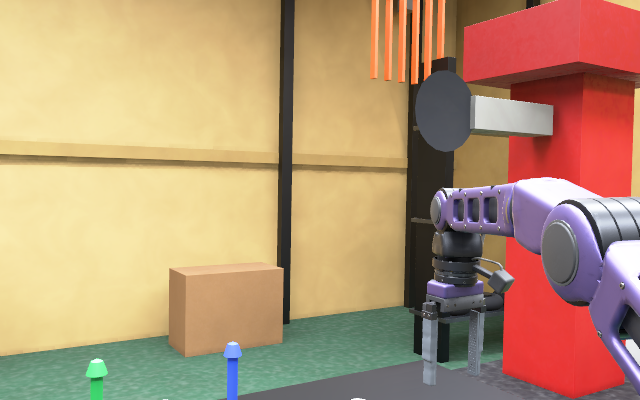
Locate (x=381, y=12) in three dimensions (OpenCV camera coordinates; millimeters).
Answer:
(619, -1886, 5832)

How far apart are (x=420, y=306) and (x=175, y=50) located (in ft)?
9.292

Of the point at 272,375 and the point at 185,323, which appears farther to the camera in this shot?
the point at 185,323

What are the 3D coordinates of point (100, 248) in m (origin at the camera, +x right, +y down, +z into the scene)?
(-1.704, 0.376, 4.499)

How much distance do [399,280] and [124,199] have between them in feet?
9.646

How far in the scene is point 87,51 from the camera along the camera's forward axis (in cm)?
439.6

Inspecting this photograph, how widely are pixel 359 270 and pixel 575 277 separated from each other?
5.364m

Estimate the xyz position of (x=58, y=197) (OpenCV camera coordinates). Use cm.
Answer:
(-195.2, -1.9, 432.9)

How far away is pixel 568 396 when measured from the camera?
9.430 ft

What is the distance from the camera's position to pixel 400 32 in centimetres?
404.3

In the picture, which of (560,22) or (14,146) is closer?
(560,22)

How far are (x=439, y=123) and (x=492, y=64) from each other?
67.1 cm

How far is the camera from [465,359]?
428.8 centimetres

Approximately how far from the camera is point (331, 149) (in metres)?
5.580

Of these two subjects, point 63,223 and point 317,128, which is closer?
point 63,223

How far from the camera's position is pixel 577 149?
2829 mm

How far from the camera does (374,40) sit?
153.61 inches

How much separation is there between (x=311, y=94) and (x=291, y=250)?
4.830 ft

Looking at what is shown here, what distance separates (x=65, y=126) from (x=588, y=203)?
4430 millimetres

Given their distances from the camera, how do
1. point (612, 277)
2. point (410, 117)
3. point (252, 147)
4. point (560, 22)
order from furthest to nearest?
point (410, 117)
point (252, 147)
point (560, 22)
point (612, 277)

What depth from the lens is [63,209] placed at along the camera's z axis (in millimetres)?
4350

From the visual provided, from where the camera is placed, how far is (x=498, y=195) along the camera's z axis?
0.660m

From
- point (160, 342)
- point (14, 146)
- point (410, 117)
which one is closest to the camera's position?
point (14, 146)
